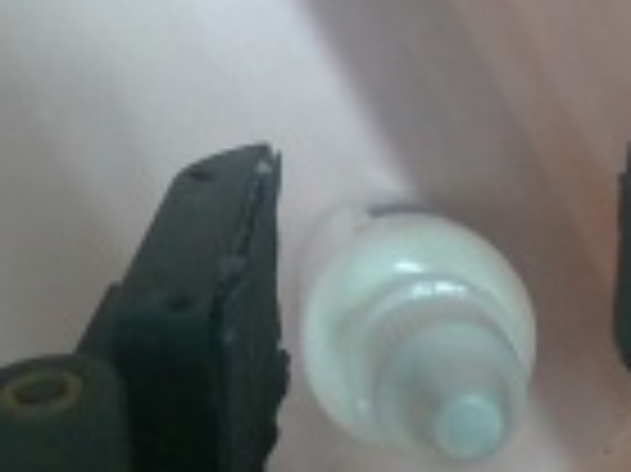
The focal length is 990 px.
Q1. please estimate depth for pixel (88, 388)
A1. 2.7 inches from the camera.

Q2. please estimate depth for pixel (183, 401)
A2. 2.9 inches from the camera.

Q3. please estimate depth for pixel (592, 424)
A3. 7.0 inches from the camera.

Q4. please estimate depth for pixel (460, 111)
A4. 6.8 inches from the camera.

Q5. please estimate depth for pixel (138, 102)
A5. 6.7 inches from the camera.

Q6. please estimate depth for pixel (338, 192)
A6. 6.8 inches from the camera.

